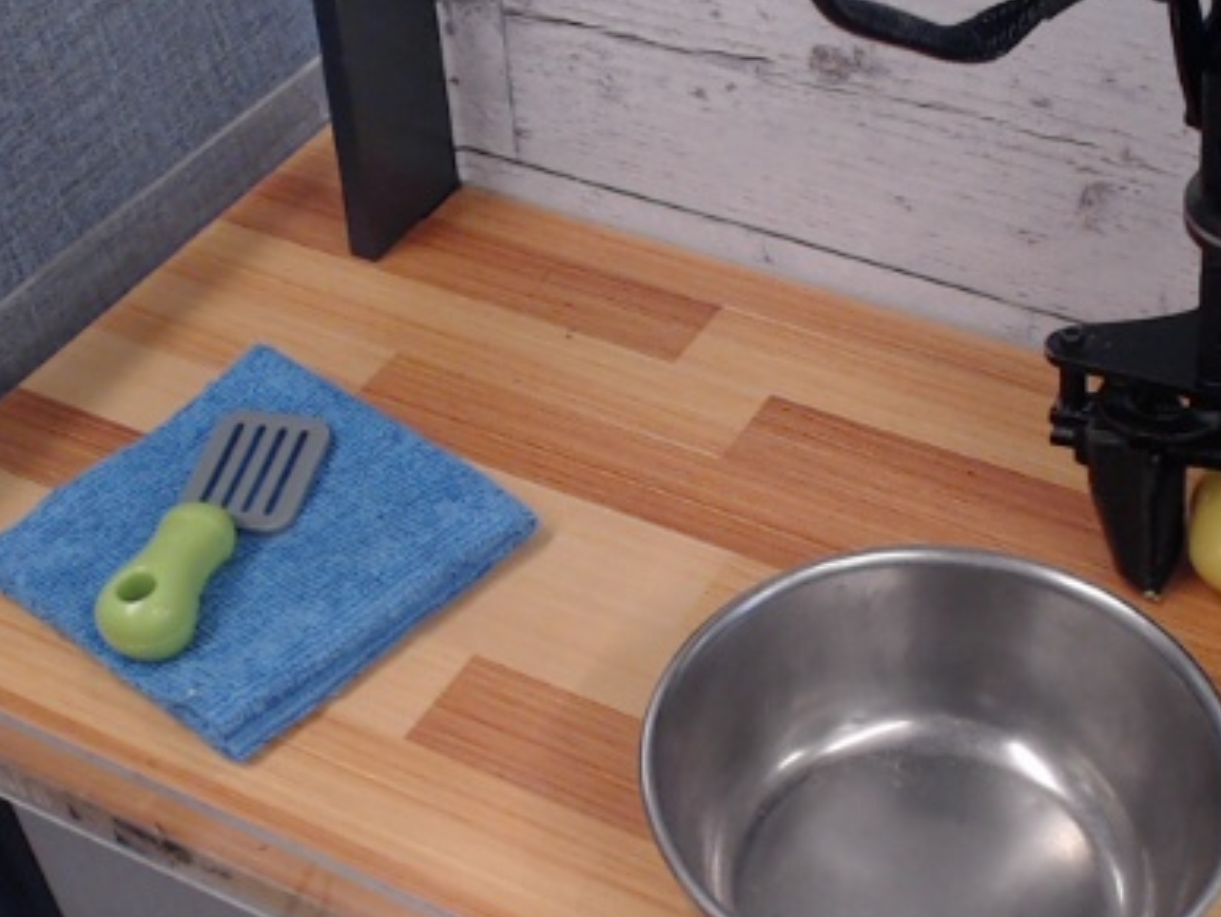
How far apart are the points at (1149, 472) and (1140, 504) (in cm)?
1.0
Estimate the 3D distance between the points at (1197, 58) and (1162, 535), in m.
0.13
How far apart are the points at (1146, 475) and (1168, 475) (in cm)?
2.3
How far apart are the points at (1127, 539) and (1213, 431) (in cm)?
3.5
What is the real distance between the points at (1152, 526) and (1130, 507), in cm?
1.0
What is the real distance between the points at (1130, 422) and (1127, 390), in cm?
0.8
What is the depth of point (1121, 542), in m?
0.47
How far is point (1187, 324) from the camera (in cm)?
44.7
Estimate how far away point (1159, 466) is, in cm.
45.0
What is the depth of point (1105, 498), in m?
0.46
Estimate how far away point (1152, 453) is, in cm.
44.7
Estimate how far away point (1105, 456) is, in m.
0.45
